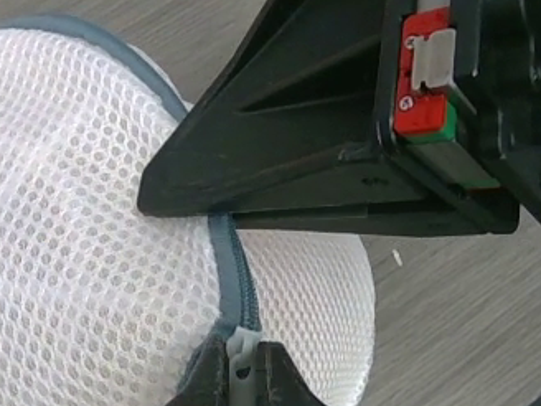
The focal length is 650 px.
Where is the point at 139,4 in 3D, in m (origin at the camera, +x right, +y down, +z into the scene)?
(-0.073, -0.109, 0.371)

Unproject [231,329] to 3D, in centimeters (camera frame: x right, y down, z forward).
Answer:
(-0.9, 2.9, 14.8)

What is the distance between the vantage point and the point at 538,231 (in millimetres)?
338

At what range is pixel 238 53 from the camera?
0.158 meters

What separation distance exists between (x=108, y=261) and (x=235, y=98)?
0.164ft

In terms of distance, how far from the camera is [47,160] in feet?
0.555

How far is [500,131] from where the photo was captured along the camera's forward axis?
102 mm

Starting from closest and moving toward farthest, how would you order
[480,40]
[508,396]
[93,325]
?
1. [480,40]
2. [93,325]
3. [508,396]

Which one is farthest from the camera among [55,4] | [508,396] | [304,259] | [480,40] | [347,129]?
[55,4]

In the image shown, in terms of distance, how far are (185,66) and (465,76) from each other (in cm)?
28.0

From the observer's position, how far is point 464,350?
31.6cm

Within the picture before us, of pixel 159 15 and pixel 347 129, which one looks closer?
pixel 347 129

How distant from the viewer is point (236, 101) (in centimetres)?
15.4

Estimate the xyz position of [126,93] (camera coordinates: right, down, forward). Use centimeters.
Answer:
(-3.8, -2.9, 17.6)

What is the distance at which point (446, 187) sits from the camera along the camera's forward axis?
0.391 feet

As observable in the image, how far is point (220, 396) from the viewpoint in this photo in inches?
4.07

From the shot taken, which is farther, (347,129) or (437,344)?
(437,344)

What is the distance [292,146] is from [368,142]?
0.028 m

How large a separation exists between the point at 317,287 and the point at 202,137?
5.6 cm

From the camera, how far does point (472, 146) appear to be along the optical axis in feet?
0.350

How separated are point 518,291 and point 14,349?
0.255 meters

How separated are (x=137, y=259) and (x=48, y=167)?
3.6 centimetres

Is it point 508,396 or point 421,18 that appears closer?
point 421,18
